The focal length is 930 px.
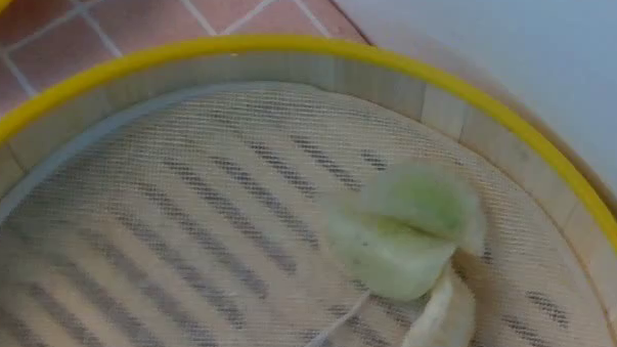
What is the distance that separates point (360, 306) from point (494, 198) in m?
0.06

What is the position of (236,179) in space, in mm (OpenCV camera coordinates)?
(-26, 2, 349)

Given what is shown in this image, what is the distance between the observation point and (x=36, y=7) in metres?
0.42

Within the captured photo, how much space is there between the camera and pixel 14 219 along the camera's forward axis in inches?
13.12

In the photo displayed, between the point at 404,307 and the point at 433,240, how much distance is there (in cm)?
2.7

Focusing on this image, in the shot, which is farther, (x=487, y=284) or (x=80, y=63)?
(x=80, y=63)

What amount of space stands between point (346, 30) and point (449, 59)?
70mm

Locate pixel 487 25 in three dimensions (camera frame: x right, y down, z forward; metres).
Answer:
(0.063, -0.052, 0.324)

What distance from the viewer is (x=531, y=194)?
33.2 cm

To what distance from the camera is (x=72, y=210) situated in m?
0.34

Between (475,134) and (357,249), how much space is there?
6.0 cm

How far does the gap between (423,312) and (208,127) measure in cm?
10.4

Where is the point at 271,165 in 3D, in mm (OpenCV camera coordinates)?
(-14, -3, 350)

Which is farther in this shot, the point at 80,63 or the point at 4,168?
the point at 80,63

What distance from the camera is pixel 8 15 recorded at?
0.42 m

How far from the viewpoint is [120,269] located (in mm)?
336

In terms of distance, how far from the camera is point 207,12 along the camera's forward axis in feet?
1.38

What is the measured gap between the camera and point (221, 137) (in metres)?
0.35

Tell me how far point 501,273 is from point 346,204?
0.06 metres

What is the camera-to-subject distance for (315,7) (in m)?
0.42
